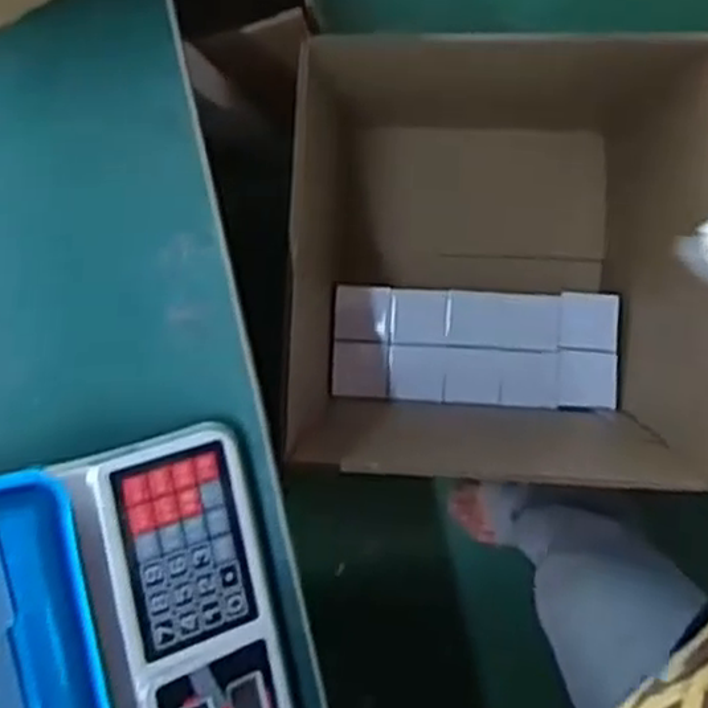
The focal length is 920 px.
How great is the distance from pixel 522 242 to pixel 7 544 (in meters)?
1.00

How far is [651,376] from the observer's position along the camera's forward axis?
3.929 feet

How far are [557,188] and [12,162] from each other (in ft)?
2.94

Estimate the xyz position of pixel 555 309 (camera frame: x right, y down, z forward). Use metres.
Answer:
(0.263, -0.062, 1.211)

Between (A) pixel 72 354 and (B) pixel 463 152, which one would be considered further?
(B) pixel 463 152

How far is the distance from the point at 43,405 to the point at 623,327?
766 millimetres

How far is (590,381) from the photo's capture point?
1.22 metres

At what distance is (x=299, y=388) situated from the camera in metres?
1.18

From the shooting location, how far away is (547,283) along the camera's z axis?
140.7 cm

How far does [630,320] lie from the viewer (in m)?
1.20

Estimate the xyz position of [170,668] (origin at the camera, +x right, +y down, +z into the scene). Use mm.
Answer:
(-113, 188, 599)

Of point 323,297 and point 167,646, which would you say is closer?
point 167,646

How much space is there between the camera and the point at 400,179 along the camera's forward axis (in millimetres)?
1369

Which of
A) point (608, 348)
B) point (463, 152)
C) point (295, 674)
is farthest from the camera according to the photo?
point (463, 152)

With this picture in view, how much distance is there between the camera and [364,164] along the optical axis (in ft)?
4.43

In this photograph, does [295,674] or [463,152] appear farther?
[463,152]

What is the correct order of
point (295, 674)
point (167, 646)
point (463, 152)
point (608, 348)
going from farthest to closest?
1. point (463, 152)
2. point (608, 348)
3. point (295, 674)
4. point (167, 646)

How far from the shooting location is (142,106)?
2.346 feet

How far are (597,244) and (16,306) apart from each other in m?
0.93

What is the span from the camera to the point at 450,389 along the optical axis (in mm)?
1248

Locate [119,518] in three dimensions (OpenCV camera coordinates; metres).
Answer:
(-0.144, 0.098, 0.588)

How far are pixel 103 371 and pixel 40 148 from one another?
0.606ft

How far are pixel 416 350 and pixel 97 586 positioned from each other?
2.373 ft
